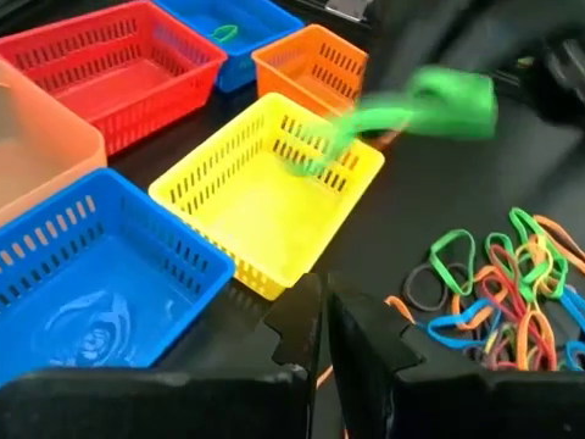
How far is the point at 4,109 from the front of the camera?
29.3 cm

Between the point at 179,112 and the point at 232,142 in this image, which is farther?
the point at 179,112

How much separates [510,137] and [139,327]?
470 millimetres

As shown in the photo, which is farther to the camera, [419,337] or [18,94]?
[18,94]

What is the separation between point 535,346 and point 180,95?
0.354 metres

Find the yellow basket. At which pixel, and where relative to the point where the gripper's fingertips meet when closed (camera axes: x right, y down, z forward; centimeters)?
(265, 200), offset (-3.2, -3.6, 22.5)

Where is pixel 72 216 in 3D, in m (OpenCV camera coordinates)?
(-0.139, -0.002, 0.246)

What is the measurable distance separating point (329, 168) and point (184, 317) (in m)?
0.192

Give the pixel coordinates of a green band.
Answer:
[223,32]

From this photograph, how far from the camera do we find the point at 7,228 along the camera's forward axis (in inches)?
8.31

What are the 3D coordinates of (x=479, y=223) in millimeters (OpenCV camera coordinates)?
(182, 4, 386)

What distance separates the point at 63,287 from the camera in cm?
25.3

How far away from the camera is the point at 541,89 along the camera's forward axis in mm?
187

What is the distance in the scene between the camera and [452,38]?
136 millimetres

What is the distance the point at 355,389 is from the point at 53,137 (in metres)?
0.299

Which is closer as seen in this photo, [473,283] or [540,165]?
[473,283]

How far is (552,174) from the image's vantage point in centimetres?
46.4

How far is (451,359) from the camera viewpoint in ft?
0.203

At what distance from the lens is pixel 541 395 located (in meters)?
0.035
